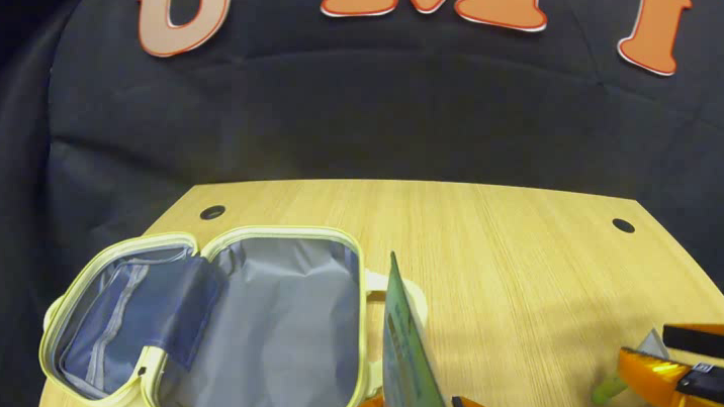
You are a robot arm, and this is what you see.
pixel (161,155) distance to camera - 27.6 in
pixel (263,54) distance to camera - 21.5 in
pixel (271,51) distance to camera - 21.3 in
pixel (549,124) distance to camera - 22.0 in
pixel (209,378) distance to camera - 11.4 in
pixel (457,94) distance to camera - 21.8 in
